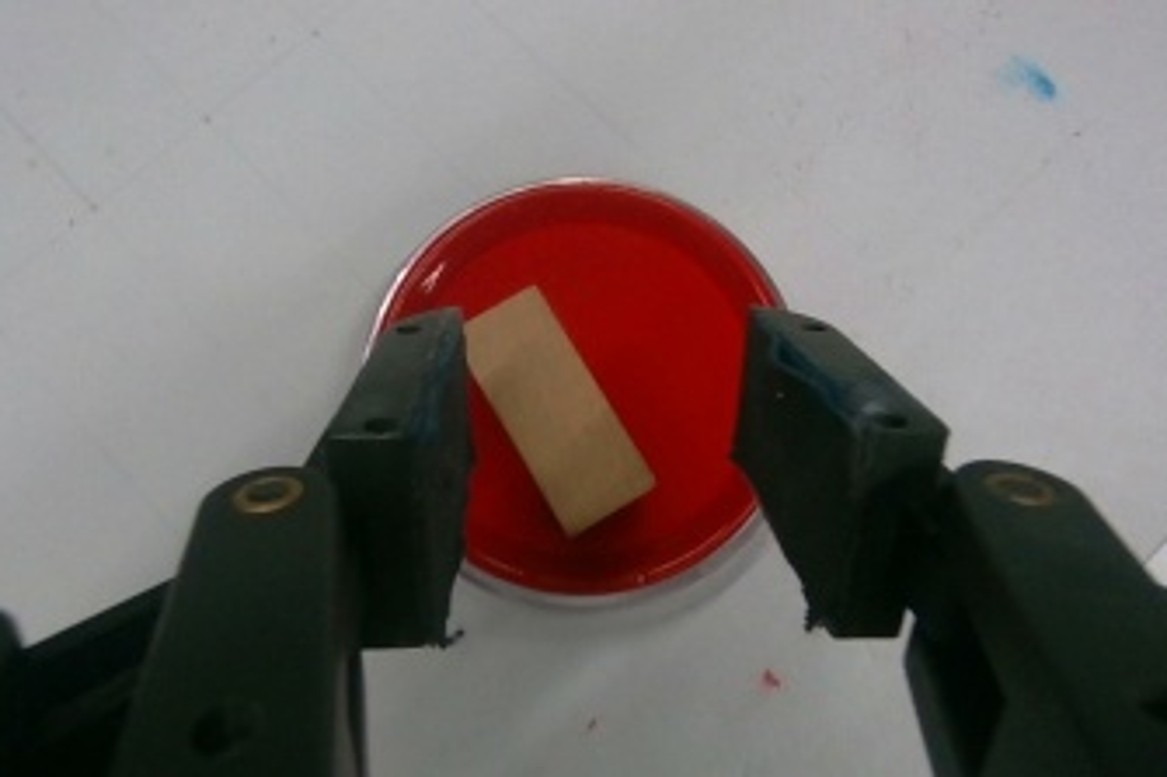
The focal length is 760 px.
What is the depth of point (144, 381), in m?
0.149
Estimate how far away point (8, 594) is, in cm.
14.1
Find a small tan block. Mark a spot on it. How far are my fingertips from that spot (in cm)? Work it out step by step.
Where the fingertips would meet: at (598, 385), depth ≈ 10.8 cm
Small tan block: at (559, 409), depth ≈ 11.0 cm
Ahead = object depth − fingertip depth = 11.0 − 10.8 = 0.2 cm
Right of the fingertips ≈ -0.6 cm
Down from the fingertips ≈ 0.3 cm
Total distance = √(ahead² + right² + down²) = √(0.2² + (-0.6)² + 0.3²) = 0.7 cm
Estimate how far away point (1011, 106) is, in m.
0.161
